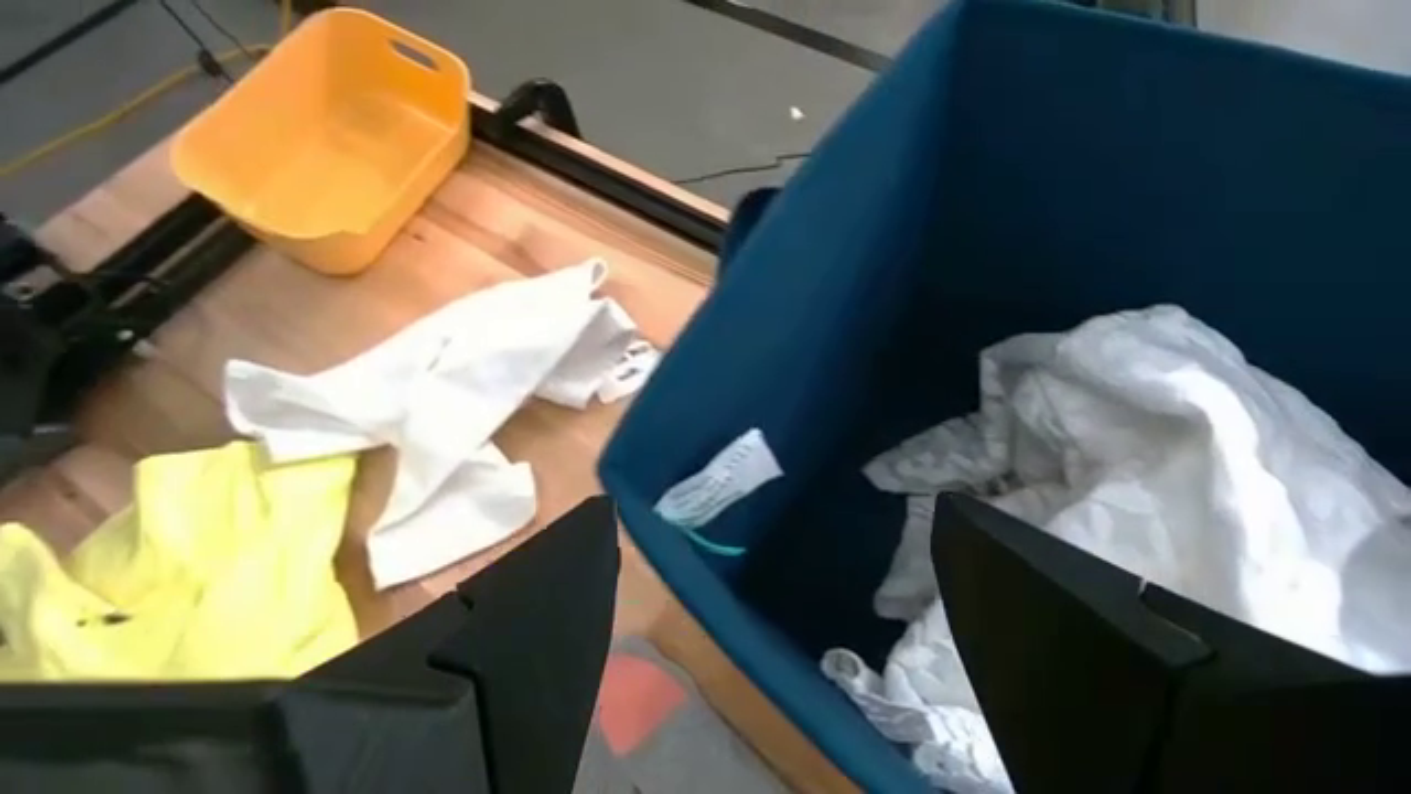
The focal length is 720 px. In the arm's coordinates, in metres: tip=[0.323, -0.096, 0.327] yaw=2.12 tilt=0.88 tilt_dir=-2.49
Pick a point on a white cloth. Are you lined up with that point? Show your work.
White cloth: pixel (1114, 477)
Where the gripper would land, going straight down: (815, 725)
Gap right in the image ≈ 0.132 m
Gap up in the image ≈ 0.080 m
Image right, in the arm's axes = (cos(yaw), sin(yaw)) = (cos(2.12), sin(2.12)) = (-0.522, 0.853)
Image up, in the arm's axes = (-sin(yaw), cos(yaw)) = (-0.853, -0.522)
Move = gap right × image right + gap up × image up = 0.132 × (-0.522, 0.853) + 0.080 × (-0.853, -0.522) = (-0.137, 0.071) m
Goal = tip + move = (0.323, -0.096) + (-0.137, 0.071) = (0.186, -0.025) m
Distance to move = √((-0.137)² + 0.071²) = 0.154 m
Lined up (within 0.02 m)? 0.154 ≥ 0.02, so no
